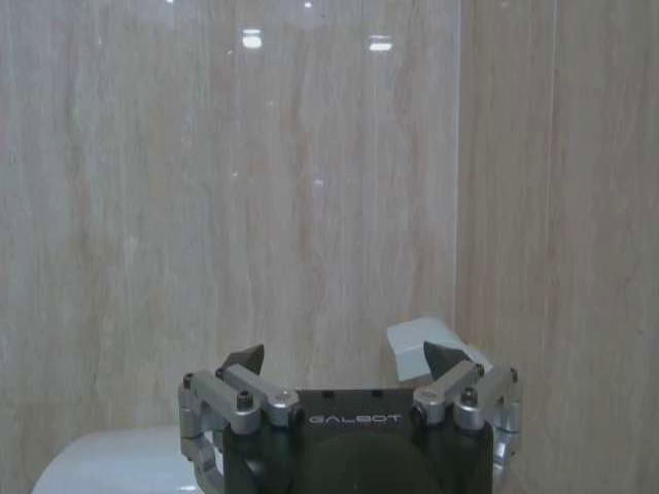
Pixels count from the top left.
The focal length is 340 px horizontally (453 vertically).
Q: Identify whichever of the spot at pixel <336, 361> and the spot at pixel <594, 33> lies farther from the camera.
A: spot at pixel <336, 361>
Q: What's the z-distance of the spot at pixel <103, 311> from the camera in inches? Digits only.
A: 23.4
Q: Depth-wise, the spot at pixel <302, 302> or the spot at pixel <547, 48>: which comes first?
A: spot at pixel <547, 48>
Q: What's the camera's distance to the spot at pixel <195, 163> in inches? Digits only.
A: 23.6
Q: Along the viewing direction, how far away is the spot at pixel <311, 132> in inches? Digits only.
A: 24.0
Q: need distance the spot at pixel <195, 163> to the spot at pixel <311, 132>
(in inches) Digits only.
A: 8.5
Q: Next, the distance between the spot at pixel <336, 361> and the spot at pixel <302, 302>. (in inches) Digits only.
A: 4.2
